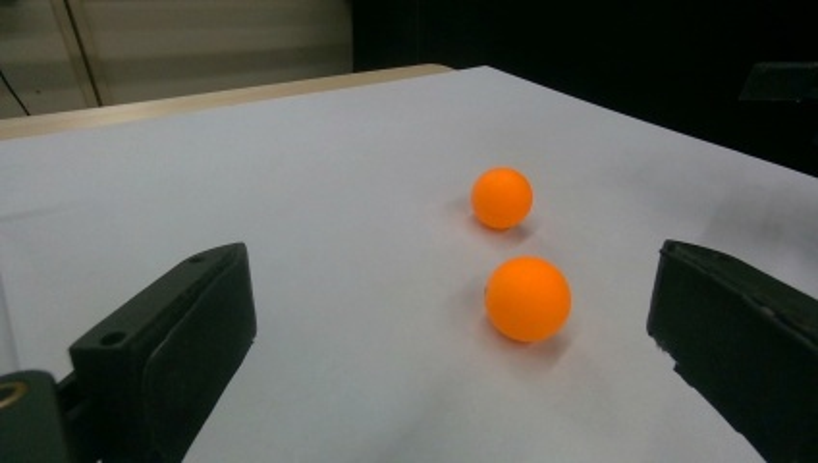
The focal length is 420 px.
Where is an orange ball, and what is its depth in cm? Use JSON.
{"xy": [527, 286], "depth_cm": 18.6}
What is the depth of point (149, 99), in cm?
134.3
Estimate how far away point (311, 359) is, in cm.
18.4
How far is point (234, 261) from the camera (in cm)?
8.1
